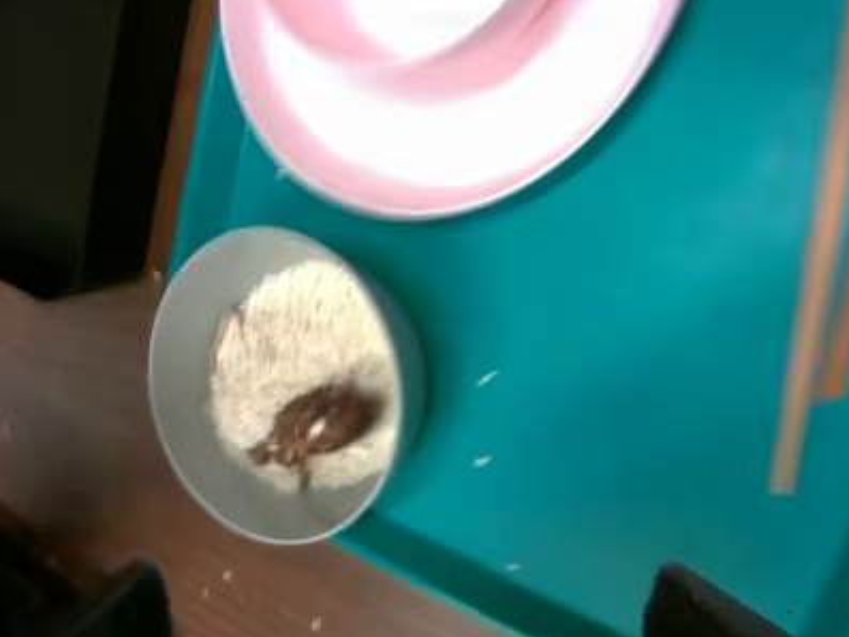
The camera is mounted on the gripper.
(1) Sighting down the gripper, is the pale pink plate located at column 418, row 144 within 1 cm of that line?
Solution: no
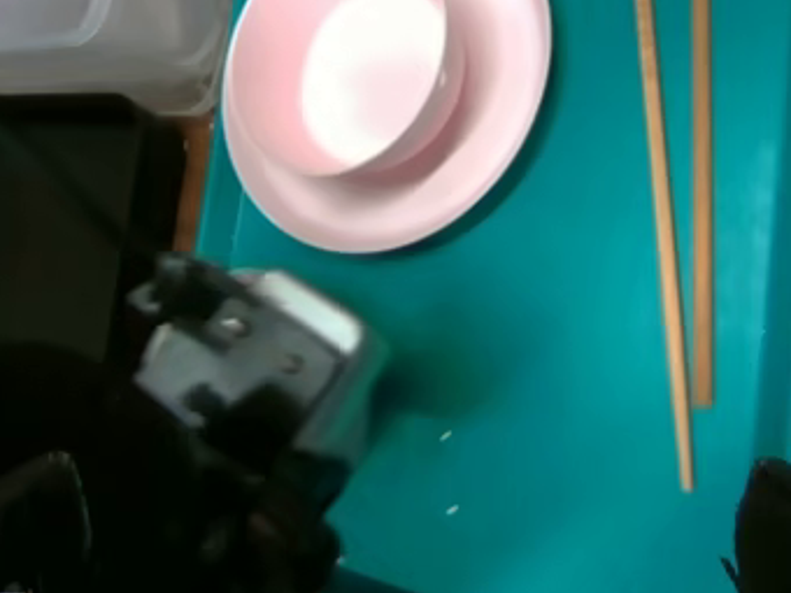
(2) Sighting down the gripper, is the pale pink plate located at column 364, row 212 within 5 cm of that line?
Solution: no
